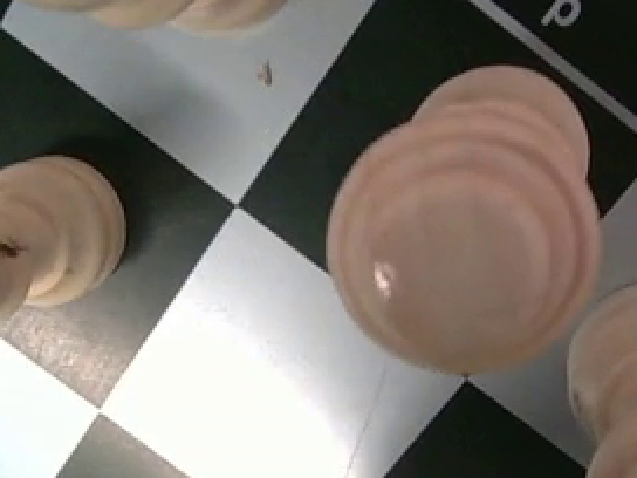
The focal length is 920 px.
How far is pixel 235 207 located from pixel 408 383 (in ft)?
0.089

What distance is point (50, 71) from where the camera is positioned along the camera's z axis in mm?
104

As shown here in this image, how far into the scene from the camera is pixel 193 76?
0.100 metres

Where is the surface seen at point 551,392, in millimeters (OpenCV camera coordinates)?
(26, 17, 98)

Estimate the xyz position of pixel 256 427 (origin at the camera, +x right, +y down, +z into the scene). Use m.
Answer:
(-0.007, 0.022, 0.107)

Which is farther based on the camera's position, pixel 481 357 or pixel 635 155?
pixel 635 155

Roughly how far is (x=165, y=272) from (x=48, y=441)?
28 mm

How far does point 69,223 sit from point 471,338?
2.26 inches

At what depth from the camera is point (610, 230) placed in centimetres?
9.3

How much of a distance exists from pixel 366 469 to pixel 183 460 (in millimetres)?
22

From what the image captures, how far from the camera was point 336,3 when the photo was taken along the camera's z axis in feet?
0.310

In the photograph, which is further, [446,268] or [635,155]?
[635,155]

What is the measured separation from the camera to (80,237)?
0.097 m

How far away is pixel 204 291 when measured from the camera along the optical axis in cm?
10.5

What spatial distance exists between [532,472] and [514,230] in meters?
0.061

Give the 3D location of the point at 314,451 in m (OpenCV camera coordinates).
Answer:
(0.000, 0.025, 0.106)

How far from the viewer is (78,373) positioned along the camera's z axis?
0.365 ft

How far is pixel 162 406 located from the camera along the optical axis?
0.359ft

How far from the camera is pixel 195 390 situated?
108 millimetres
